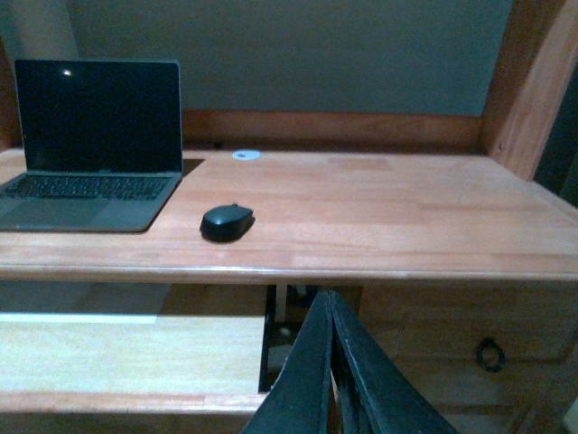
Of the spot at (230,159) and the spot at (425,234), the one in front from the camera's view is the spot at (425,234).
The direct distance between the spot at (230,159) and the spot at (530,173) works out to 59 centimetres.
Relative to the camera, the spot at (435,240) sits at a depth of 49 centimetres.
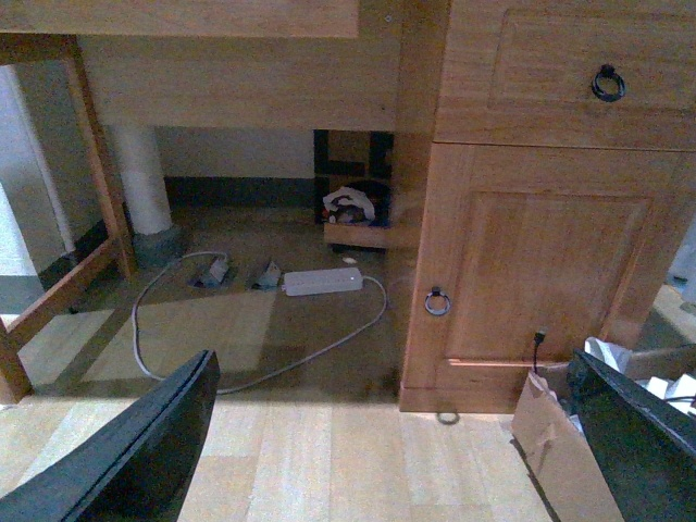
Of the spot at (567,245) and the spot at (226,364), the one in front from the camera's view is the spot at (567,245).
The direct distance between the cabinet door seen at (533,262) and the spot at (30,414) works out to 93 centimetres.
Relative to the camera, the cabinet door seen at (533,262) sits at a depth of 65 centimetres.
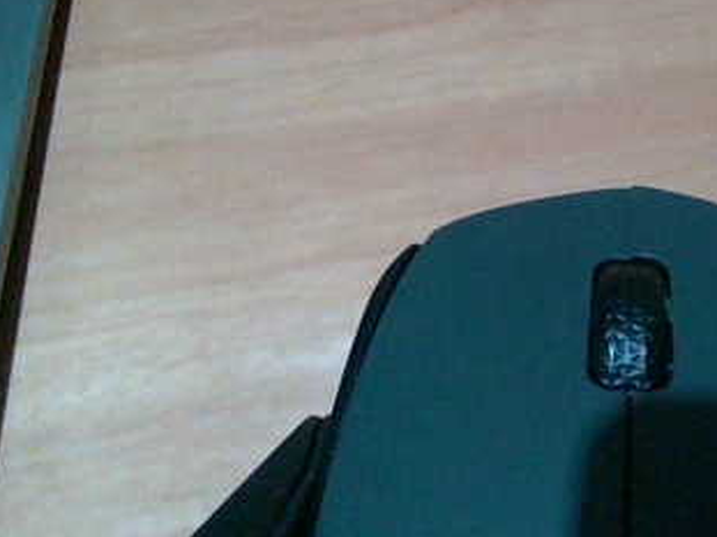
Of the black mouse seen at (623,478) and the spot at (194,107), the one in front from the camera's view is the black mouse seen at (623,478).
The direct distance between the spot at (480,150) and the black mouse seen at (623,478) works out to 12 centimetres.
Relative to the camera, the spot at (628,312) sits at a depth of 9 centimetres.
